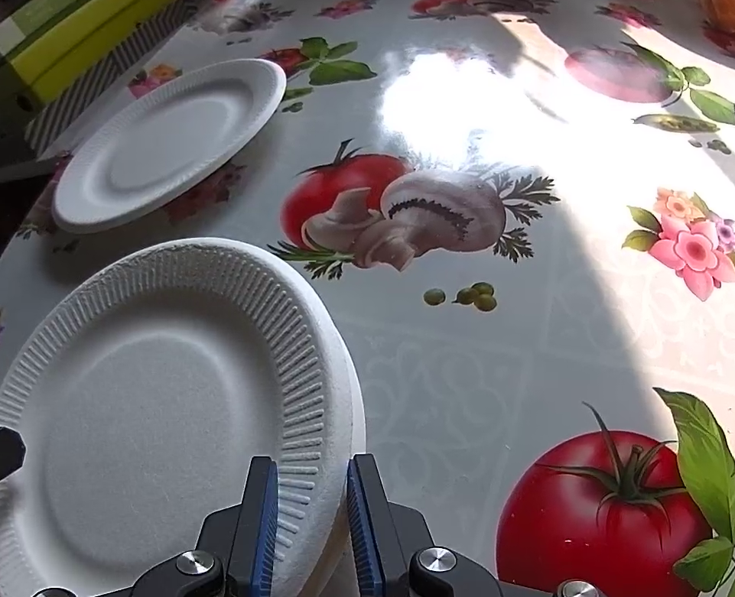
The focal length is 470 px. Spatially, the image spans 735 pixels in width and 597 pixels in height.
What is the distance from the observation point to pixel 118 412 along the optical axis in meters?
0.160

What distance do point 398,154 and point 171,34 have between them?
479mm

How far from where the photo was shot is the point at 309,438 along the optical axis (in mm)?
126

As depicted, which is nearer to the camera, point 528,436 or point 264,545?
point 264,545

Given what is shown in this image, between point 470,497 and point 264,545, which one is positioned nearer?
point 264,545

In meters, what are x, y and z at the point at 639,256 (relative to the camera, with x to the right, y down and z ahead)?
(0.104, -0.018, 0.159)

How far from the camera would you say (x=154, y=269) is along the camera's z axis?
181mm

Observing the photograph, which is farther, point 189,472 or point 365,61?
point 365,61

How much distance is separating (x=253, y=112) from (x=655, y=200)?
0.720 feet

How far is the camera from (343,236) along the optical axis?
0.197 meters

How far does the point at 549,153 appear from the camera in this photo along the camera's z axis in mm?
200

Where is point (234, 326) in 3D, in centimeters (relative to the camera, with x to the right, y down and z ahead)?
(-4.7, 0.9, 16.2)

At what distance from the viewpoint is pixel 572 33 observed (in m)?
0.270

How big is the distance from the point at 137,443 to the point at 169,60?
35.3 centimetres

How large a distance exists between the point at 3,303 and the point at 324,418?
0.259 m

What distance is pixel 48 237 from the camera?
10.64 inches

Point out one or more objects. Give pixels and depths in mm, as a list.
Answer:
- flowered table (458,365): 151 mm
- single white plate (175,144): 276 mm

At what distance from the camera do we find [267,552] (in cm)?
8.1
